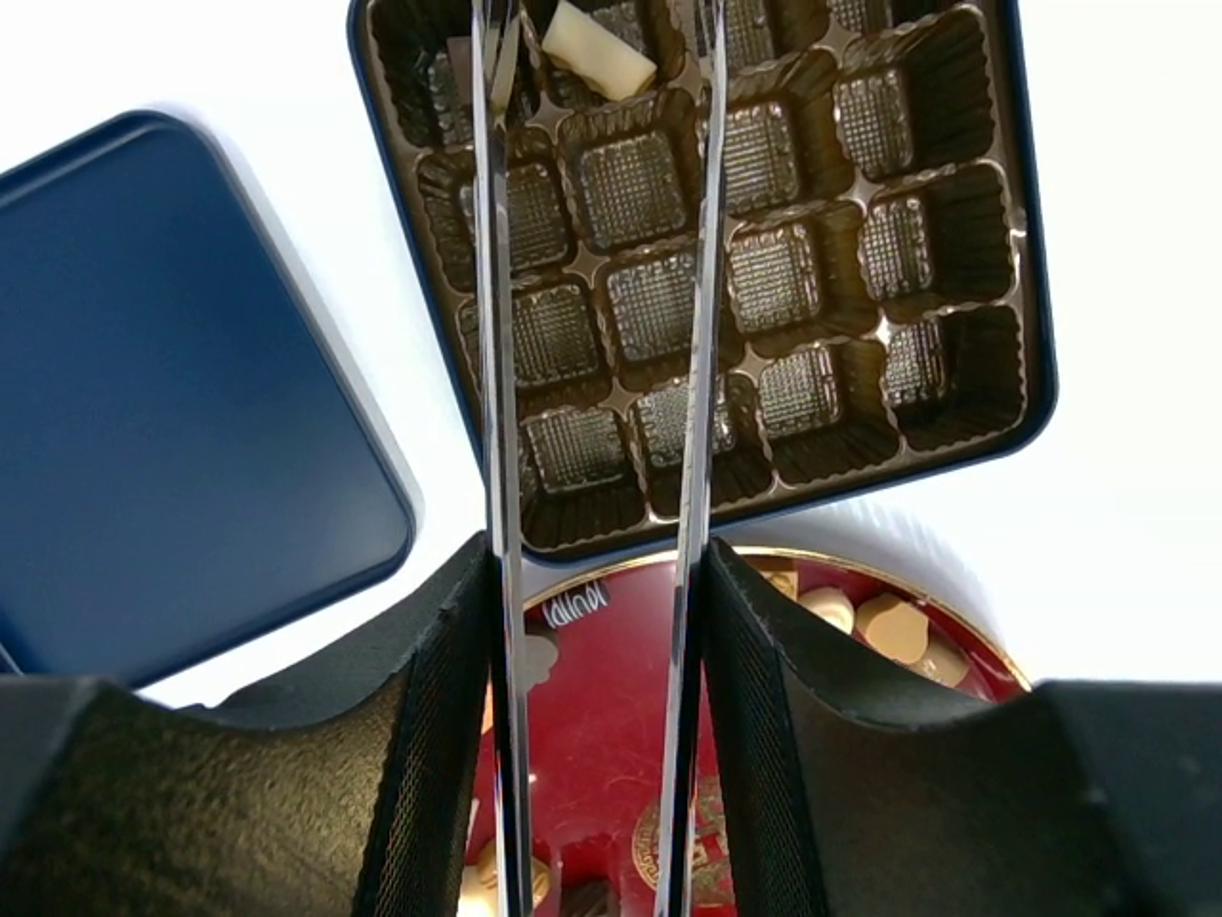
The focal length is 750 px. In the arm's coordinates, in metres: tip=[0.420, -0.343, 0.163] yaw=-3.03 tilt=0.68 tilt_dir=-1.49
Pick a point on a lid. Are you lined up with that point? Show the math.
Lid: at (197, 486)
Where the gripper would land if lowered straight down: (590, 437)
Offset right in the picture ≈ -0.154 m
Offset up in the picture ≈ -0.020 m
Picture right, in the arm's axes = (cos(yaw), sin(yaw)) = (cos(-3.03), sin(-3.03)) = (-0.994, -0.111)
Picture up, in the arm's axes = (-sin(yaw), cos(yaw)) = (0.111, -0.994)
Move = offset right * picture right + offset up * picture up = -0.154 * (-0.994, -0.111) + (-0.020) * (0.111, -0.994) = (0.151, 0.037) m
Goal = tip + move = (0.420, -0.343) + (0.151, 0.037) = (0.571, -0.306) m
Distance to move = sqrt(0.151^2 + 0.037^2) = 0.155 m
Lined up (within 0.02 m)? 0.155 >= 0.02, so no
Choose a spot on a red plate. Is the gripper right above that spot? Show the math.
Red plate: at (600, 705)
Where the gripper would land if lowered straight down: (590, 437)
Offset right in the picture ≈ 0.004 m
Offset up in the picture ≈ -0.116 m
Picture right, in the arm's axes = (cos(yaw), sin(yaw)) = (cos(-3.03), sin(-3.03)) = (-0.994, -0.111)
Picture up, in the arm's axes = (-sin(yaw), cos(yaw)) = (0.111, -0.994)
Move = offset right * picture right + offset up * picture up = 0.004 * (-0.994, -0.111) + (-0.116) * (0.111, -0.994) = (-0.017, 0.115) m
Goal = tip + move = (0.420, -0.343) + (-0.017, 0.115) = (0.403, -0.228) m
Distance to move = sqrt((-0.017)^2 + 0.115^2) = 0.116 m
Lined up (within 0.02 m)? 0.116 >= 0.02, so no
